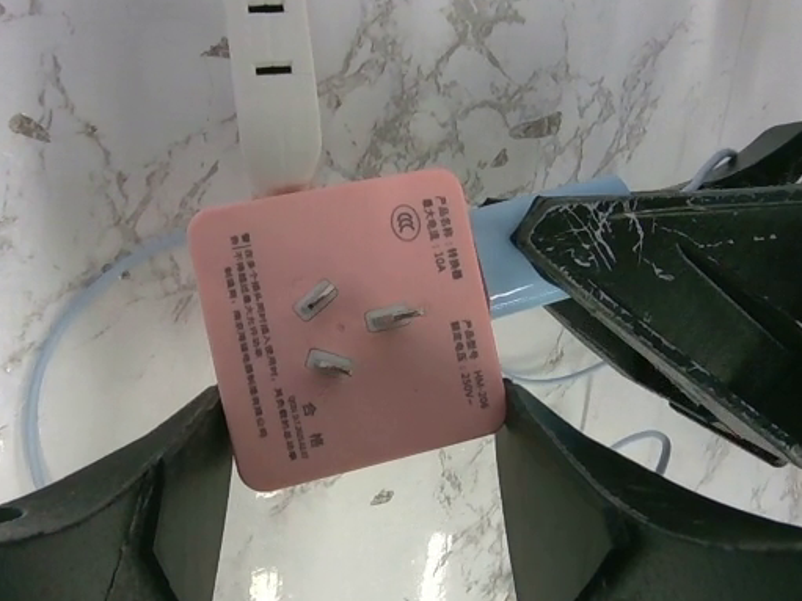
From the viewpoint of this photo, the pink socket adapter at pixel (341, 330) is 0.13 m away.
The pink socket adapter at pixel (341, 330) is approximately 0.06 m in width.
